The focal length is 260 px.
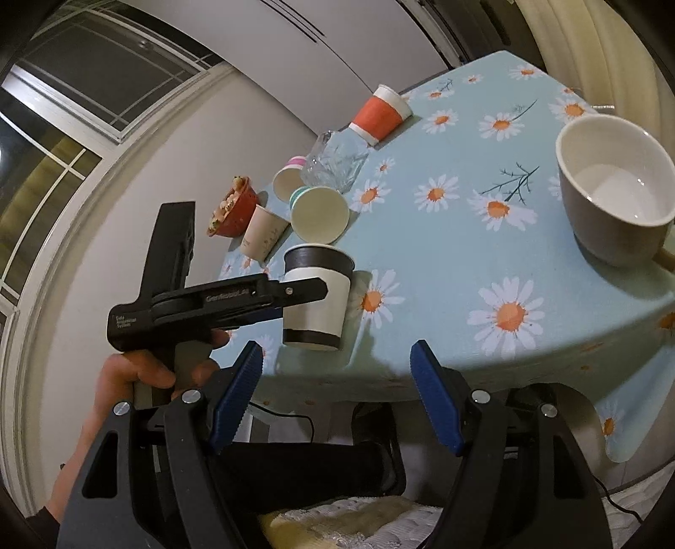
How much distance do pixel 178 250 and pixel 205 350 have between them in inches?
3.02

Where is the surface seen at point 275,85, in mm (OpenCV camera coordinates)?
(-372, -1240, 1274)

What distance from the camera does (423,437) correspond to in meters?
0.50

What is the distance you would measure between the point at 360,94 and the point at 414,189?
4.840ft

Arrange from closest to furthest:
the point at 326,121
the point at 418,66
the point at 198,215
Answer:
the point at 198,215
the point at 418,66
the point at 326,121

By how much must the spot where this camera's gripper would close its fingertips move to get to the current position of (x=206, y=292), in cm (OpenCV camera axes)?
(-8.1, -2.9, 1.8)

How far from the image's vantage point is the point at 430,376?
9.2 centimetres

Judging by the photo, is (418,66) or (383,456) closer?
(383,456)

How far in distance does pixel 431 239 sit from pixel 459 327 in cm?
9.3

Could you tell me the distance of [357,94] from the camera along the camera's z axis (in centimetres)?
130.7

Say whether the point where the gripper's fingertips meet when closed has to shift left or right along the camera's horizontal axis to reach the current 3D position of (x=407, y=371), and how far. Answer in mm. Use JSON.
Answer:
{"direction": "right", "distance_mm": 58}

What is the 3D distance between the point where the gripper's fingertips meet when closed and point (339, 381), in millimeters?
143

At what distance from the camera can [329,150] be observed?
35.9cm

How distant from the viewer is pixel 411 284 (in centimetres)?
22.9

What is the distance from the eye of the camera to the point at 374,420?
1.865 feet

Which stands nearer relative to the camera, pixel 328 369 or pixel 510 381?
pixel 510 381

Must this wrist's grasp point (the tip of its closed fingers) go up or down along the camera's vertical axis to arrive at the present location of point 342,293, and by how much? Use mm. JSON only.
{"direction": "up", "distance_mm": 24}

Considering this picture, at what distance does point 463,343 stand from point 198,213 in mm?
1001

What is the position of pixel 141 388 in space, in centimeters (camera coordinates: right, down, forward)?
(-13.9, 7.8, 13.7)

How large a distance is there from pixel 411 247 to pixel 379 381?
0.13 m

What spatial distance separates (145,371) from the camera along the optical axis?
0.13 m

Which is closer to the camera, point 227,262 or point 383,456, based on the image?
point 383,456

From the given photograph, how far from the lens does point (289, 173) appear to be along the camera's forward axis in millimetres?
418

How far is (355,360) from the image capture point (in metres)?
0.23

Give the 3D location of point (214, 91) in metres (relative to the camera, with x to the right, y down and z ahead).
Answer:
(-0.660, -1.043, 1.031)

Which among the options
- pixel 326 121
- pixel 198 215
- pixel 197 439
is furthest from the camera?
pixel 326 121

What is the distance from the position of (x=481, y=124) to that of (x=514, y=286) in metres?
0.22
